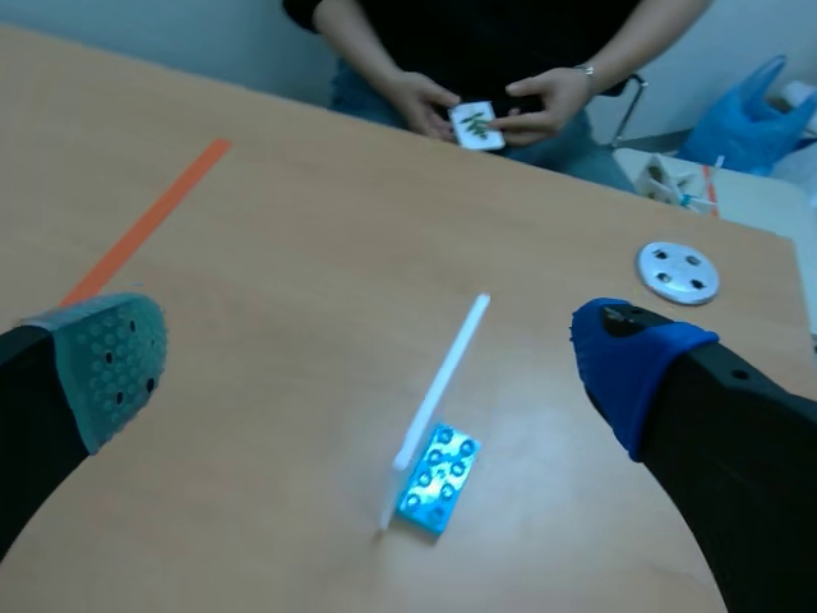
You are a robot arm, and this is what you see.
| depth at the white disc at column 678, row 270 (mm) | 467 |
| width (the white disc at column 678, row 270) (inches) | 3 |
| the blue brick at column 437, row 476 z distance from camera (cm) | 32 |
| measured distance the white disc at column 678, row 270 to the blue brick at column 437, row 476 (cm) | 31 |
